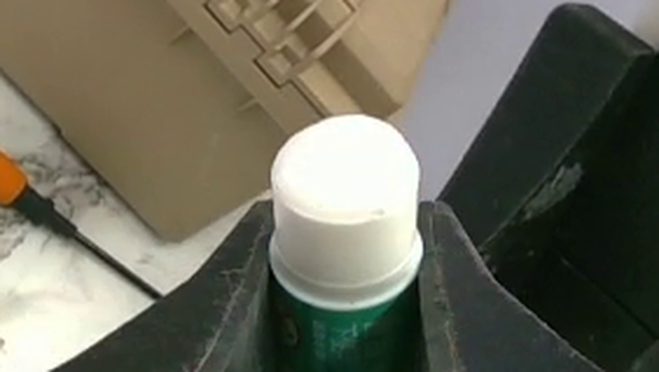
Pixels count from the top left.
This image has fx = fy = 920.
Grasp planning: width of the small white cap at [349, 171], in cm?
1.7 cm
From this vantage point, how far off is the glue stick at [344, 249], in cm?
10.8 cm
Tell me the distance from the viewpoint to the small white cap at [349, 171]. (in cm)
11.0 cm
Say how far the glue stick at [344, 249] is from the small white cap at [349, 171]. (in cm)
0.9 cm
